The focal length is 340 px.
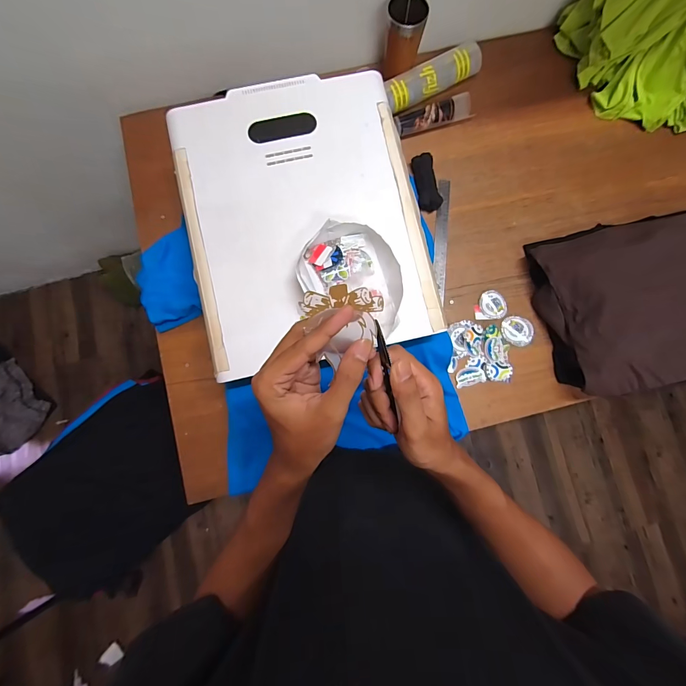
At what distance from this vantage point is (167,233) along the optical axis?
0.767 metres

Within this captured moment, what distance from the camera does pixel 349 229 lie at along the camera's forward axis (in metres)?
0.563

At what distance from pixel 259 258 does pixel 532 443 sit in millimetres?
1428

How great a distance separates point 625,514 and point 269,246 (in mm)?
1837

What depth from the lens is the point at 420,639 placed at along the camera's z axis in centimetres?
35.5

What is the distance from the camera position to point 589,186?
78.9 centimetres

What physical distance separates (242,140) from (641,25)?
2.708 feet

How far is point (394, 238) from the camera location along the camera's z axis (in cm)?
59.5

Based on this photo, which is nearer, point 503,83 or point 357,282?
point 357,282

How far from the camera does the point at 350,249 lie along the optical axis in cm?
57.6

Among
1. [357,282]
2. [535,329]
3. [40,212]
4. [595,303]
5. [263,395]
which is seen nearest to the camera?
[263,395]

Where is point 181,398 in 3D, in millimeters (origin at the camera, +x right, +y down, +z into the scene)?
(-336, 115, 708)

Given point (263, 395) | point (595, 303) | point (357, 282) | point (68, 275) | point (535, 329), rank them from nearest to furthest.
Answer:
1. point (263, 395)
2. point (357, 282)
3. point (595, 303)
4. point (535, 329)
5. point (68, 275)

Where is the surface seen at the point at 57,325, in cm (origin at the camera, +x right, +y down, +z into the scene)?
(-130.1, -7.9, 154.8)

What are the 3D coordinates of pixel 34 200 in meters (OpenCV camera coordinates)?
(-1.303, -0.600, 1.435)

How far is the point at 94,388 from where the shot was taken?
1.502 metres

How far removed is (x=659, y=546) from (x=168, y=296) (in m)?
2.086

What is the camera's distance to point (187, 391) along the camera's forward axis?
2.337ft

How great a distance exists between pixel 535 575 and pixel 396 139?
2.205 ft

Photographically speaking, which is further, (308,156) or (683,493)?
(683,493)

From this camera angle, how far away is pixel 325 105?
0.612 metres

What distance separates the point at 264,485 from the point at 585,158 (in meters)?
0.972

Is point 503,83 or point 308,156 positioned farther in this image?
point 503,83
